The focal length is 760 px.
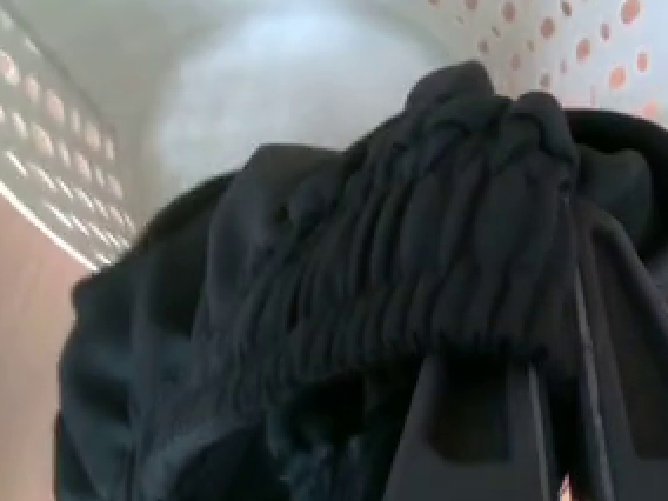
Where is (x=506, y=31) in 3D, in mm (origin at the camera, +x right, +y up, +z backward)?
(147, 186, -635)

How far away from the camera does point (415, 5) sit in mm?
698

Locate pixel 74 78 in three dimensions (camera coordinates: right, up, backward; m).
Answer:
(-0.173, 0.117, -0.566)

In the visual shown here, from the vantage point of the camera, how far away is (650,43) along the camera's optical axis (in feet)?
1.53

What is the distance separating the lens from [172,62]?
2.306 feet

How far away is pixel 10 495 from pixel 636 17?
0.61 m

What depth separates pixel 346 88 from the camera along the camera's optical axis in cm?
73.1

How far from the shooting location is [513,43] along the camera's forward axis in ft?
2.08

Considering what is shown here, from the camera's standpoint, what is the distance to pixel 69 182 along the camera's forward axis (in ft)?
1.63

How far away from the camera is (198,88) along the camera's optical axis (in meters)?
0.72

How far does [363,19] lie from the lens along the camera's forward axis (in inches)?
28.56

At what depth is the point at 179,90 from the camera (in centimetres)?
71.8

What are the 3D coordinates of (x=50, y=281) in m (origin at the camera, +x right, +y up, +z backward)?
(-0.234, -0.026, -0.704)
